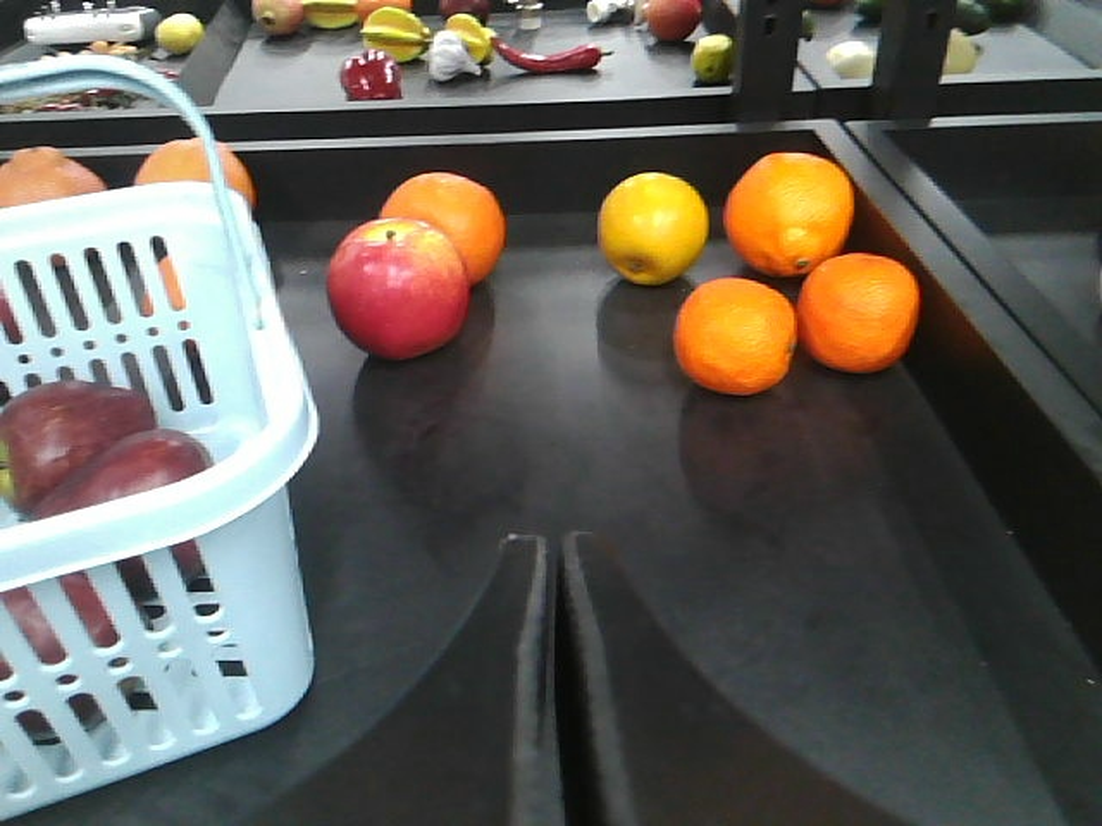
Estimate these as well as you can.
> The red apple at <400, 291> or the basket: which one is nearer the camera?
the basket
> open gripper how much for the red apple at <400, 291>, in inches? A rough figure will do.
4 inches
> What's the length of the vector from the handle at <78, 73> to the red apple at <400, 291>, in inches? A rough figure will do.
11 inches
